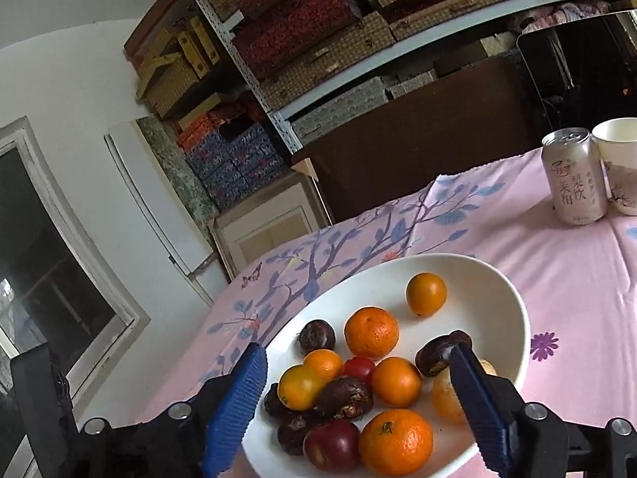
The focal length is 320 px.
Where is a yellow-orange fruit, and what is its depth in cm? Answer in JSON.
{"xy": [301, 386], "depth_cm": 23.1}
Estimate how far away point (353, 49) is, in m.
0.910
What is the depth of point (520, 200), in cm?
36.9
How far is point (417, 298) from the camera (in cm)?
27.9
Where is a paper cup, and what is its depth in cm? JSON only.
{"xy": [627, 164], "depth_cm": 20.5}
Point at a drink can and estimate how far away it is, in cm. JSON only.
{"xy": [574, 178], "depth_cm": 24.9}
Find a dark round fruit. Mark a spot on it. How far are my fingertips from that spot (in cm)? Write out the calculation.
Where the fingertips would meet: pixel (362, 353), depth ≈ 12.9 cm
Dark round fruit: pixel (346, 396), depth ≈ 20.9 cm
Ahead = object depth - fingertip depth = 20.9 - 12.9 = 8.0 cm
Right of the fingertips ≈ -1.0 cm
Down from the fingertips ≈ 5.5 cm
Straight-line distance = sqrt(ahead^2 + right^2 + down^2) = sqrt(8.0^2 + (-1.0)^2 + 5.5^2) = 9.8 cm
